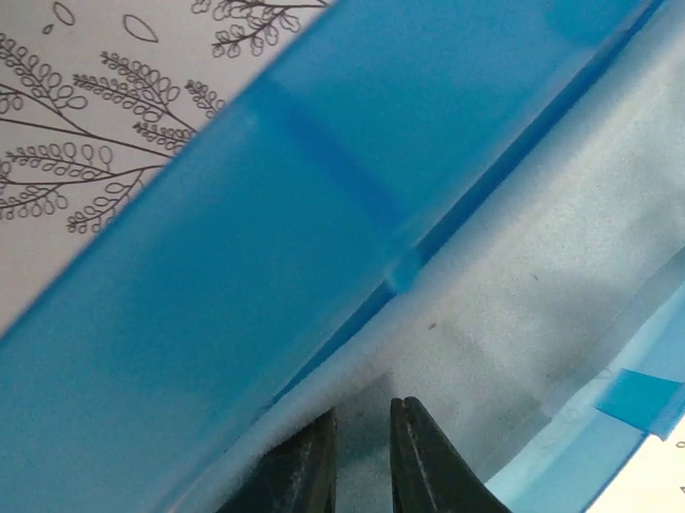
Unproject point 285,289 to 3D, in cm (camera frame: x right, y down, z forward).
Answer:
(-1.1, 0.6, 9.2)

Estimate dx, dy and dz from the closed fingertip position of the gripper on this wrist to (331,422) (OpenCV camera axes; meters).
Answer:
(-0.006, -0.005, -0.013)

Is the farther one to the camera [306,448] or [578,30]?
[578,30]

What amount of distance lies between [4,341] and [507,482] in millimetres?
110

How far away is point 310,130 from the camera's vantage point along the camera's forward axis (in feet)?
0.30

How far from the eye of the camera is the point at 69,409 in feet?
0.29

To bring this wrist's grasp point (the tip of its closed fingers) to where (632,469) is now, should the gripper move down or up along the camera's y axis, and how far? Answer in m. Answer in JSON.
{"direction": "down", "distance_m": 0.022}

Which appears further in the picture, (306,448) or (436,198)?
(436,198)

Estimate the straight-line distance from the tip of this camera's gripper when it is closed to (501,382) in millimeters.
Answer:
33

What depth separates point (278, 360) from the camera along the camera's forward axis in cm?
9.1

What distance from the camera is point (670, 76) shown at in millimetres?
103

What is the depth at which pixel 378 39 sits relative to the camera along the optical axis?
0.09m

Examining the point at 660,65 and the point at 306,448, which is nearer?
the point at 306,448

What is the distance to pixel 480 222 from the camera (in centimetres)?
9.5

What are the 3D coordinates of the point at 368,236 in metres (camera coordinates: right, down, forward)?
(0.005, -0.004, 0.092)

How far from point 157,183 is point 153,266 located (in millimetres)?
16

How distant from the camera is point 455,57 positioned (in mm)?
94

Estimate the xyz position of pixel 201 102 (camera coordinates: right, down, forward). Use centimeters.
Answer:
(-2.8, -3.1, 9.2)

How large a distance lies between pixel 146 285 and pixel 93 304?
0.033 ft

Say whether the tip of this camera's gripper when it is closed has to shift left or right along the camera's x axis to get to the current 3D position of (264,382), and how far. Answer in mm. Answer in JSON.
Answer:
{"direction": "left", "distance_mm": 19}

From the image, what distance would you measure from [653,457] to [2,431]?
15.1 cm

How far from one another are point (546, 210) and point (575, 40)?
0.04 metres

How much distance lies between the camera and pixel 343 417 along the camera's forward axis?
0.09 metres

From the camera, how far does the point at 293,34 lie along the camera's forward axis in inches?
3.71
